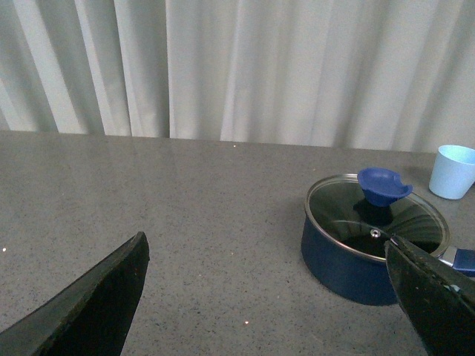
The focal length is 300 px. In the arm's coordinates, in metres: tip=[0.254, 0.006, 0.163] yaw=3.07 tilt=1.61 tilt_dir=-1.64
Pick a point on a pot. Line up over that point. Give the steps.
Pot: at (334, 259)
Spot straight below the gripper: below the picture
Error right in the picture ≈ 0.108 m
Error up in the picture ≈ 0.177 m
Picture right, in the arm's axes = (cos(yaw), sin(yaw)) = (cos(3.07), sin(3.07)) = (-0.997, 0.072)
Picture up, in the arm's axes = (-sin(yaw), cos(yaw)) = (-0.072, -0.997)
Move = error right × picture right + error up × picture up = 0.108 × (-0.997, 0.072) + 0.177 × (-0.072, -0.997) = (-0.120, -0.169) m
Goal = tip + move = (0.254, 0.006) + (-0.120, -0.169) = (0.134, -0.163) m
Length of the move = √((-0.120)² + (-0.169)²) = 0.207 m
Lined up before moving (within 0.02 m)? 0.207 ≥ 0.02, so no
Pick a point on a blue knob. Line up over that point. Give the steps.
Blue knob: at (382, 186)
Spot straight below the gripper: below the picture
Error right in the picture ≈ 0.169 m
Error up in the picture ≈ 0.232 m
Picture right, in the arm's axes = (cos(yaw), sin(yaw)) = (cos(3.07), sin(3.07)) = (-0.997, 0.072)
Picture up, in the arm's axes = (-sin(yaw), cos(yaw)) = (-0.072, -0.997)
Move = error right × picture right + error up × picture up = 0.169 × (-0.997, 0.072) + 0.232 × (-0.072, -0.997) = (-0.185, -0.219) m
Goal = tip + move = (0.254, 0.006) + (-0.185, -0.219) = (0.069, -0.213) m
Length of the move = √((-0.185)² + (-0.219)²) = 0.287 m
Lined up before moving (within 0.02 m)? 0.287 ≥ 0.02, so no
